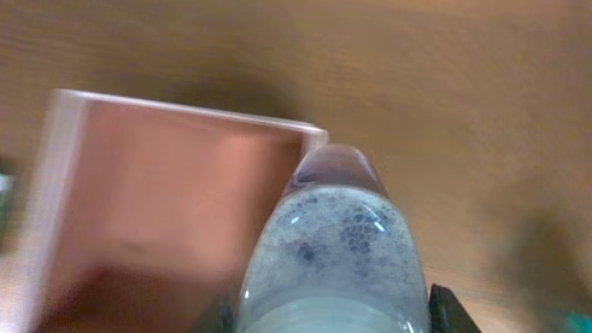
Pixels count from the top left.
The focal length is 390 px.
The point at (461,13) lies at roughly 363 mm from the camera.
By my estimate, the point at (85,270) is 360 mm from the camera.
Taking depth into account, the point at (85,270) and the point at (591,315) are 447 mm apart.
Going straight from the point at (587,107) to the point at (525,264) covers 152 mm.
